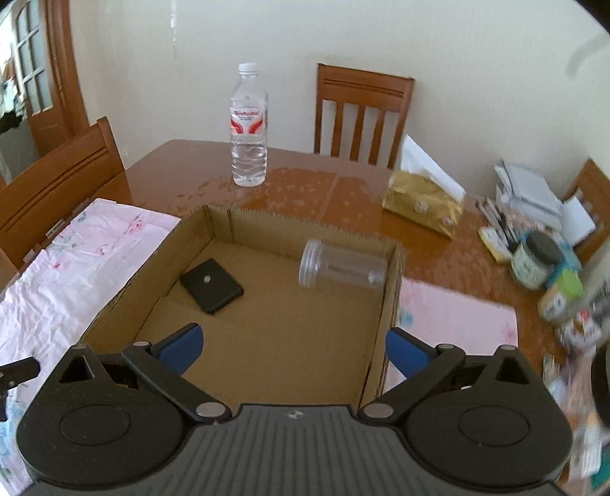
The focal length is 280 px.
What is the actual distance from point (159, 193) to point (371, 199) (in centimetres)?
39.4

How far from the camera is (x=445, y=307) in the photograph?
1.059 ft

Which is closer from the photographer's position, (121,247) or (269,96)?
(121,247)

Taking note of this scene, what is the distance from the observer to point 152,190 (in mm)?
493

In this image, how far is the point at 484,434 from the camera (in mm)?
41

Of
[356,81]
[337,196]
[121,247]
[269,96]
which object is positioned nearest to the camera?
[121,247]

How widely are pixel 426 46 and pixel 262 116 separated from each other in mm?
879

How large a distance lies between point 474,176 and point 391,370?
1174 mm

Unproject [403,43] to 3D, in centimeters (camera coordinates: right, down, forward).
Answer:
(40.5, -83.2, 78.8)

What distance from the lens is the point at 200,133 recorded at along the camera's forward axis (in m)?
1.342

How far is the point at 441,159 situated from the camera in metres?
1.072

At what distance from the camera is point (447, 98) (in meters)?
0.882

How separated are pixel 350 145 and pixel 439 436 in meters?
1.217

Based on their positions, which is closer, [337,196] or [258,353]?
[258,353]

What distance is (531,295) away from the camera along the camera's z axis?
33.6cm

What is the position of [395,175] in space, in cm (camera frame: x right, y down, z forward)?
(16.4, -14.5, 43.9)

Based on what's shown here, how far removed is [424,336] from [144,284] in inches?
12.45

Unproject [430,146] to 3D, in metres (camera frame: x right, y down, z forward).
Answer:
(0.574, -0.498, 1.054)

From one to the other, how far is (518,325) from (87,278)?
62.3cm

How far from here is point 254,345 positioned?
27.5 centimetres

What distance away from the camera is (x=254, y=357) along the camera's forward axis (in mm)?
265

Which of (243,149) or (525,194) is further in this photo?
(525,194)

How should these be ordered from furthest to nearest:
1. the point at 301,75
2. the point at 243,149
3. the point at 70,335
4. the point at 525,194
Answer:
the point at 301,75
the point at 525,194
the point at 243,149
the point at 70,335
